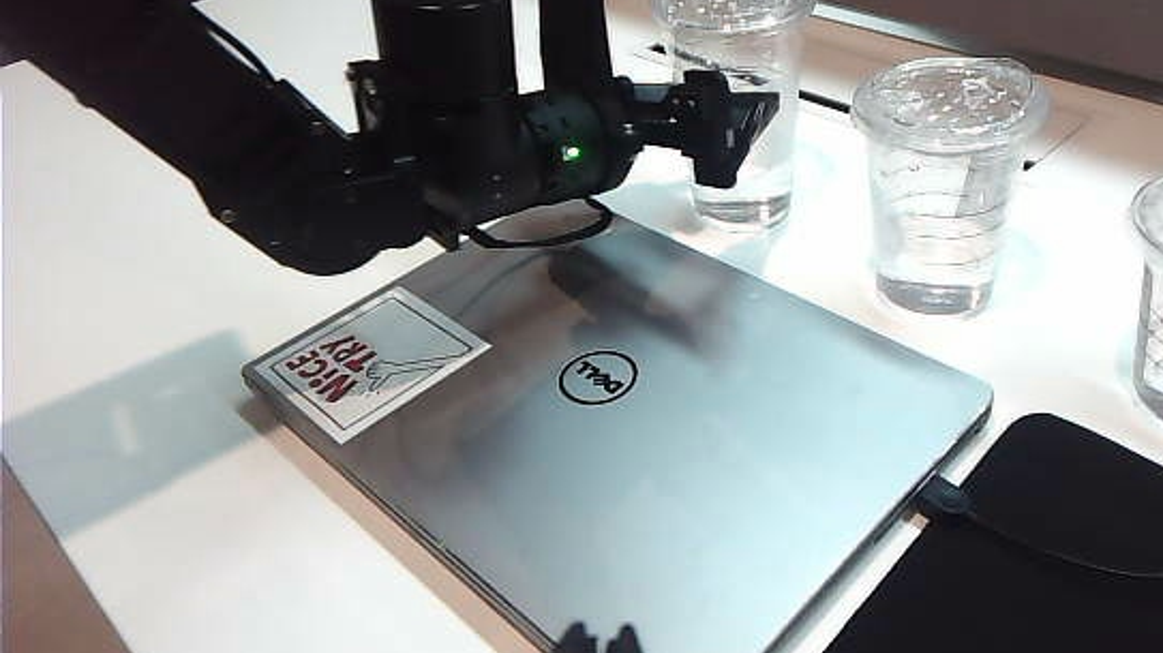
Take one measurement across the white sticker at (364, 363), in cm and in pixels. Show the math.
Physical size ≈ 9.5 cm
Endpoints: (290, 408), (446, 314)
Apparent size = √((446 - 290)² + (408 - 314)²) = 182 px
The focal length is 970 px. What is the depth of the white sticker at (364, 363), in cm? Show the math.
Distance = focal length × physical size / apparent size = 970 × 9.5 / 182 = 50.6 cm
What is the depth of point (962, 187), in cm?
48.3
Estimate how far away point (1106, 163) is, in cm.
66.2
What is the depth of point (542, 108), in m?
0.489
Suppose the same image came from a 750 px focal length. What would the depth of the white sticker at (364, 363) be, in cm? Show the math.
Distance = focal length × physical size / apparent size = 750 × 9.5 / 182 = 39.1 cm
